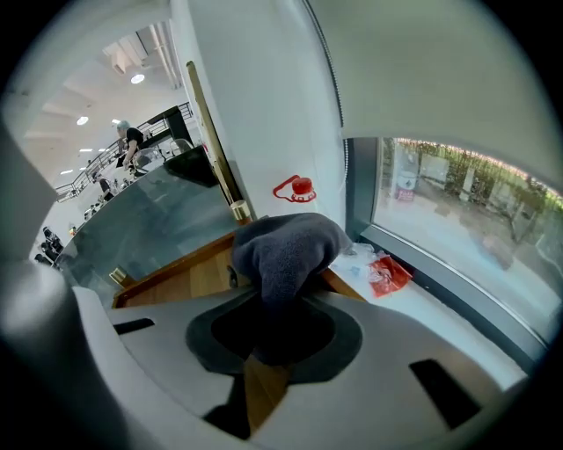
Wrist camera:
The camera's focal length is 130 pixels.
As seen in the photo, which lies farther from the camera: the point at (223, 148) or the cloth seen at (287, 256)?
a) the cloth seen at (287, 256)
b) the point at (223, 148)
b
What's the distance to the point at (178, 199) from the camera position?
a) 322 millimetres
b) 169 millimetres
b
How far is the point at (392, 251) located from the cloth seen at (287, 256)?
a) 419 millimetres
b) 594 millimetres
a
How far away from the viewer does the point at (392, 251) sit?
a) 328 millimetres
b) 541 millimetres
a
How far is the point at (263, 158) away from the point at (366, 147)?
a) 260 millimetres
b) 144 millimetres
a
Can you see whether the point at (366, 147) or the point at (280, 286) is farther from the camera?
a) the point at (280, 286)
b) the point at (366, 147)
b
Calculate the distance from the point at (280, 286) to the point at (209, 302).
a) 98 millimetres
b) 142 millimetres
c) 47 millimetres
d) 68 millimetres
c
